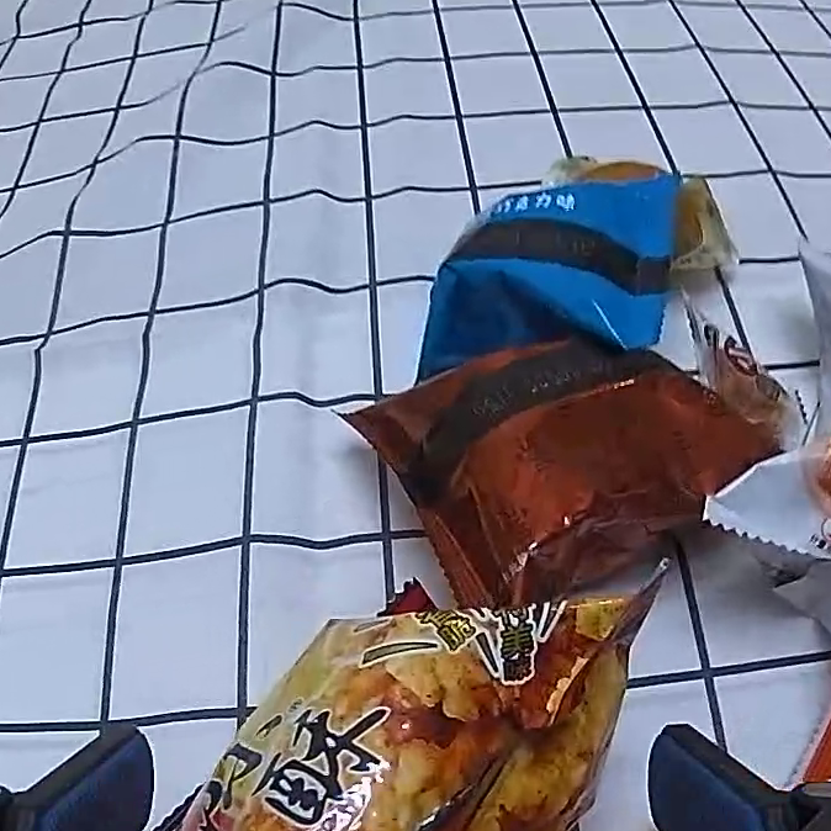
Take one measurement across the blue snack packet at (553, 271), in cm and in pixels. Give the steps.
Real span ≈ 6.5 cm
Edge pixels: (433, 290), (673, 254)
Span in the image = sqrt((673 - 433)^2 + (290 - 254)^2) = 243 px
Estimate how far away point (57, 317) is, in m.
0.294
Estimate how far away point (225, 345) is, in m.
0.279
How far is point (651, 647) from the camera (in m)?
0.219
